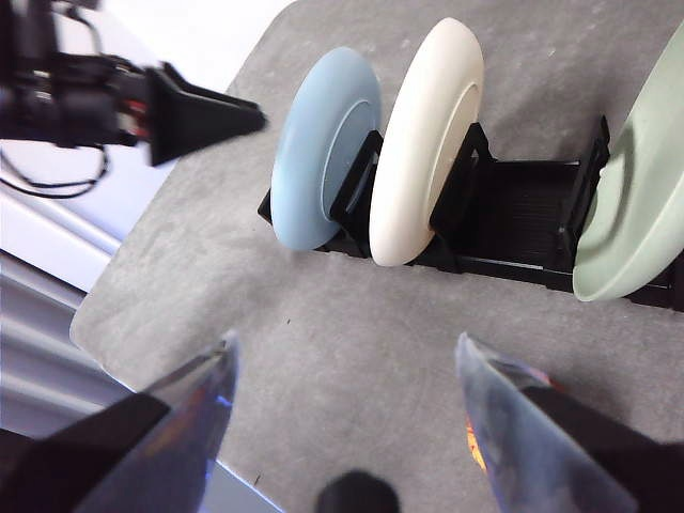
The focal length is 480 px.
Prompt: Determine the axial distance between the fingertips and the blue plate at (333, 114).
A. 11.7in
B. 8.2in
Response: A. 11.7in

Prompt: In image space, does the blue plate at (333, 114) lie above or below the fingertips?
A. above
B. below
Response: A. above

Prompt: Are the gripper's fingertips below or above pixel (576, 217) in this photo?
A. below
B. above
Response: A. below

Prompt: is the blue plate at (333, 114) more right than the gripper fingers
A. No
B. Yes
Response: A. No

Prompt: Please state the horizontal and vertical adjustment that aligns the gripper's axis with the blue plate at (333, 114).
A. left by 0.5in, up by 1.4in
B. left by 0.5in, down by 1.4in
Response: A. left by 0.5in, up by 1.4in

